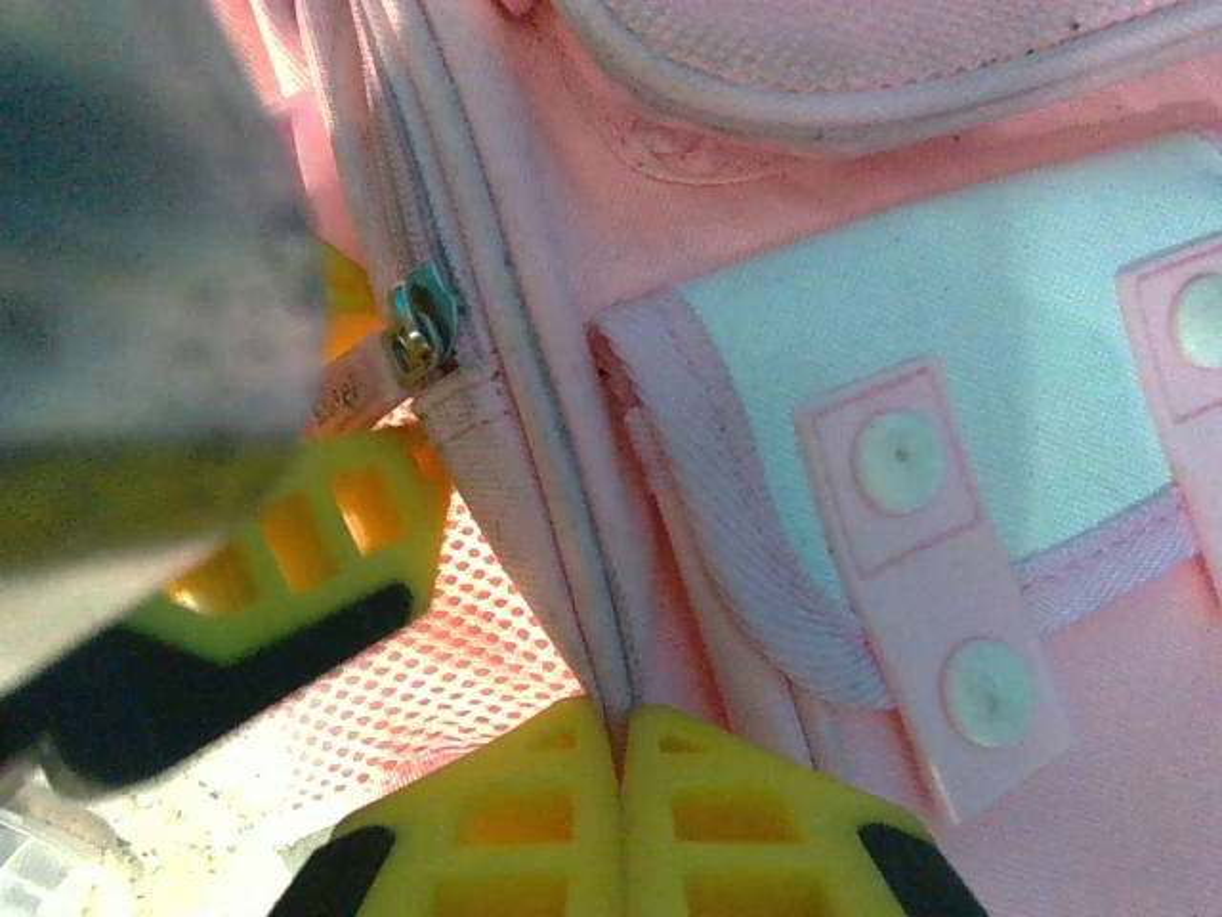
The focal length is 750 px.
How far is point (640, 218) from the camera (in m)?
0.105
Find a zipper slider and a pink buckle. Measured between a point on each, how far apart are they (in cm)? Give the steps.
Zipper slider: pixel (422, 335), depth ≈ 9.2 cm
Pink buckle: pixel (923, 564), depth ≈ 10.0 cm
Gap in the image plane ≈ 7.1 cm
Depth gap = 10.0 - 9.2 = 0.8 cm
Total distance = √(gap in the image plane² + depth gap²) = √(7.1² + 0.8²) = 7.1 cm
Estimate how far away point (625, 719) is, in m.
0.086
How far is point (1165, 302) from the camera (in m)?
0.111
